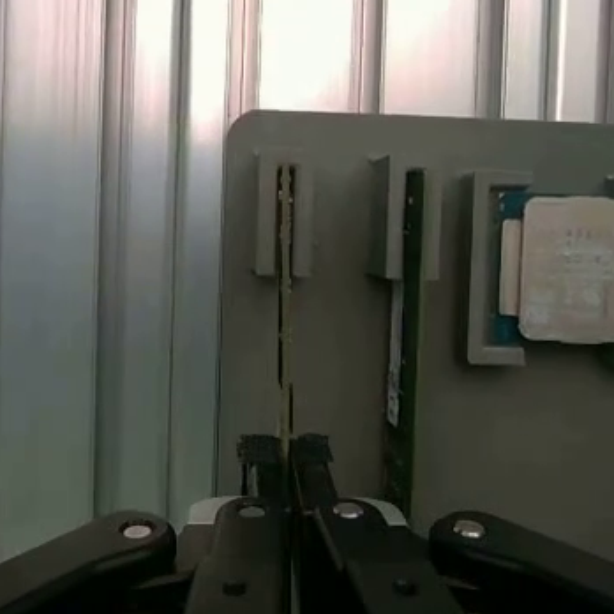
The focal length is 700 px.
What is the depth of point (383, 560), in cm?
9.2
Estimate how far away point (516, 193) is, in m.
0.206
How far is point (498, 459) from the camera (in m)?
0.218
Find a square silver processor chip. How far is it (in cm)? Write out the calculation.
Pixel: (590, 258)
Edges: (584, 342), (592, 197)
Apparent span = sqrt((592 - 584)^2 + (342 - 197)^2) = 145 px
True span ≈ 4.3 cm
Distance from the camera = focal length * true span / apparent span = 700 * 4.3 / 145 = 20.8 cm
